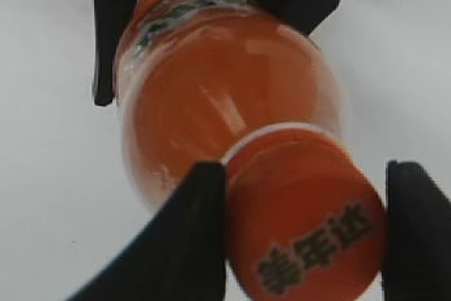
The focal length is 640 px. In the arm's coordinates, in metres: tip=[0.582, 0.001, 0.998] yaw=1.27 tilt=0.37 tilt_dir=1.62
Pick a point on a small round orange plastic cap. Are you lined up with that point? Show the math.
Small round orange plastic cap: at (305, 242)
Where the gripper would land: (308, 215)
Offset right in the picture ≈ -0.005 m
Offset up in the picture ≈ 0.002 m
Picture right, in the arm's axes = (cos(yaw), sin(yaw)) = (cos(1.27), sin(1.27)) = (0.296, 0.955)
Picture up, in the arm's axes = (-sin(yaw), cos(yaw)) = (-0.955, 0.296)
Move = offset right × picture right + offset up × picture up = -0.005 × (0.296, 0.955) + 0.002 × (-0.955, 0.296) = (-0.003, -0.004) m
Goal = tip + move = (0.582, 0.001) + (-0.003, -0.004) = (0.579, -0.003) m
Length of the move = √((-0.003)² + (-0.004)²) = 0.005 m
Lined up (within 0.02 m)? 0.005 < 0.02, so yes
